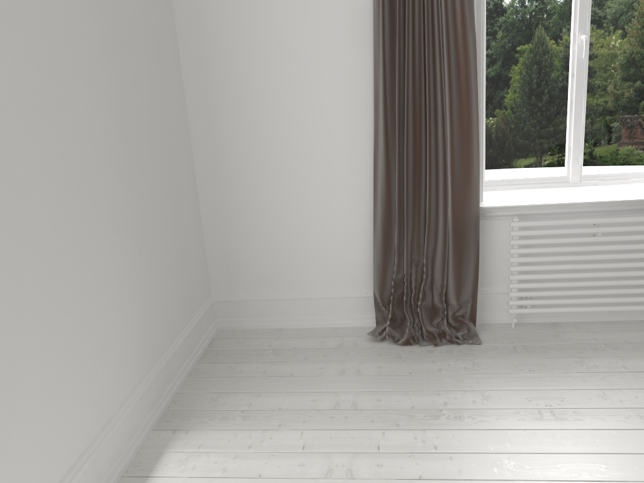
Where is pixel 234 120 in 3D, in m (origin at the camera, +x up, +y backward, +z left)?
(0.64, -2.95, 0.46)

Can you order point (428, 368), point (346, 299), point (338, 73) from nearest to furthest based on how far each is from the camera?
point (428, 368) → point (338, 73) → point (346, 299)

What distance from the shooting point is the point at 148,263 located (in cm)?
241

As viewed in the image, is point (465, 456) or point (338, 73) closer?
point (465, 456)

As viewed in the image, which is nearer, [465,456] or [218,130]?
[465,456]

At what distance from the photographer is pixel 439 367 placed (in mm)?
2653

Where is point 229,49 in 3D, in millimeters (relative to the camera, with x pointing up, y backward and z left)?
(982, -2850, 474)

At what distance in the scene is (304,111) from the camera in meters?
2.89

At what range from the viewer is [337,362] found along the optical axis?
2.78 metres

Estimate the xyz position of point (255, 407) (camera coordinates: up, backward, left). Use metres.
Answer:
(-0.72, -2.43, 0.29)

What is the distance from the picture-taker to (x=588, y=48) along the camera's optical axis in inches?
117

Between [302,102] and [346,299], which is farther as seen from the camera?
[346,299]

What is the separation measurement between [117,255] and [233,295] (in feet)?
3.75

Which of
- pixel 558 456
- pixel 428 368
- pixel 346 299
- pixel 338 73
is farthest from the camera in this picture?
pixel 346 299

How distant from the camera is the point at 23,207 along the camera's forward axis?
1.60 meters

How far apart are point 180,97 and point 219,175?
449mm

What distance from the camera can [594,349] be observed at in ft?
8.89

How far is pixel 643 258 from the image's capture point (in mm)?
2814

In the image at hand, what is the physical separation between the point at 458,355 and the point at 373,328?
539 mm

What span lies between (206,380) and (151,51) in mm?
1561

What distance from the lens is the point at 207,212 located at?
10.2 ft

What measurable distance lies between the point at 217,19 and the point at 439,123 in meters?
1.23

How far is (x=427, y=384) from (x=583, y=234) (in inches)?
46.9
